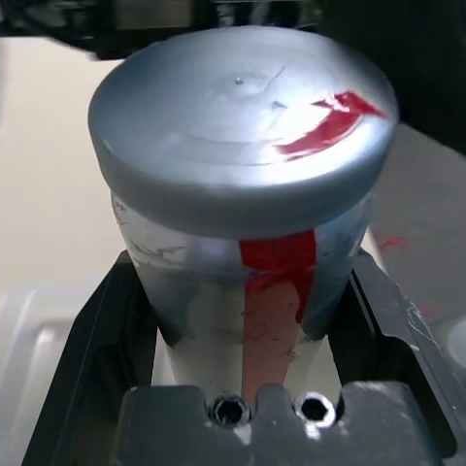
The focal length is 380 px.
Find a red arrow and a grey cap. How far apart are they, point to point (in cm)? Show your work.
Red arrow: pixel (347, 106), depth: about 6.4 cm
Grey cap: pixel (251, 131), depth: about 6.1 cm
Gap across the image: about 1.7 cm
Depth gap = 6.4 - 6.1 = 0.3 cm
Straight-line distance = sqrt(gap across the image^2 + depth gap^2) = sqrt(1.7^2 + 0.3^2) = 1.7 cm
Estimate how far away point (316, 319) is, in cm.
8.6
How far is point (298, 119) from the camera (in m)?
0.062
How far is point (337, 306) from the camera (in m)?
0.095
